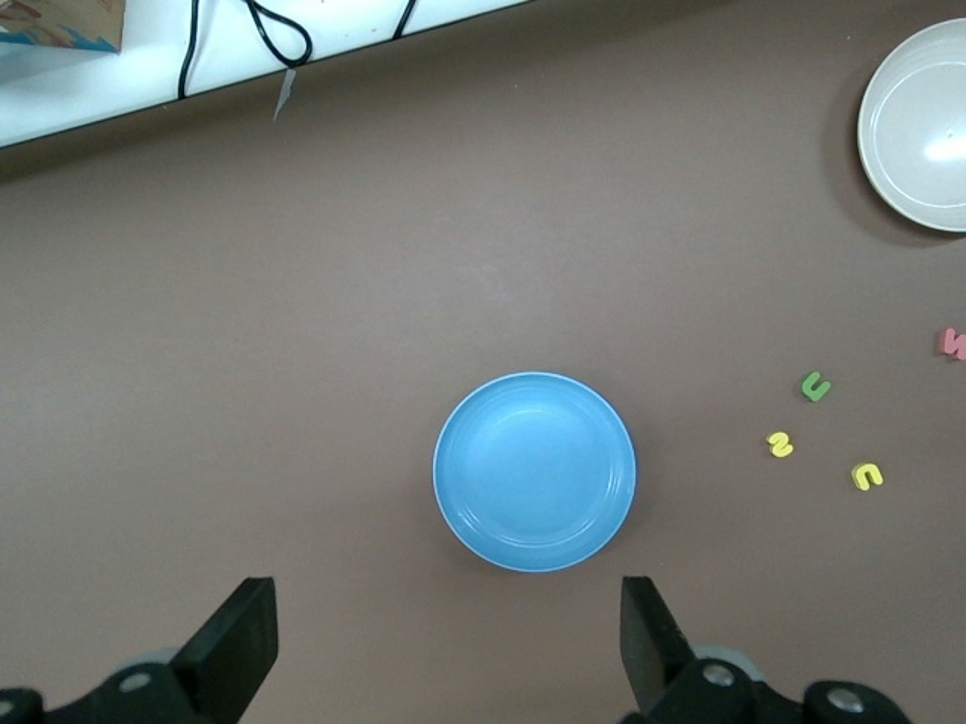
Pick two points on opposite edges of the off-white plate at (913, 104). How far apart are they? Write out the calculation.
Real size ≈ 17.1 cm
Edges: (911, 36), (911, 219)
Size in the image = 219 - 36 = 183 px
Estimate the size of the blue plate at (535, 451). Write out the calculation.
Real size ≈ 19.6 cm
Edges: (433, 472), (634, 472)
Size in the image = 634 - 433 = 201 px
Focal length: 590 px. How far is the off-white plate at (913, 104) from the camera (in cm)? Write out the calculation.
Distance from the camera = focal length · real size / size in the image = 590 · 17.1 / 183 = 55.1 cm
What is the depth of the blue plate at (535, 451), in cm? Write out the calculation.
Distance from the camera = focal length · real size / size in the image = 590 · 19.6 / 201 = 57.5 cm
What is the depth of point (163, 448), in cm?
61.0
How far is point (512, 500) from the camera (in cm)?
59.0
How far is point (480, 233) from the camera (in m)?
0.591
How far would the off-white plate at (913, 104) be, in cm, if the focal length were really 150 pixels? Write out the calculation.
Distance from the camera = focal length · real size / size in the image = 150 · 17.1 / 183 = 14.0 cm
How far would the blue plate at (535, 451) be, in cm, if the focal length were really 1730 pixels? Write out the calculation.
Distance from the camera = focal length · real size / size in the image = 1730 · 19.6 / 201 = 168.7 cm
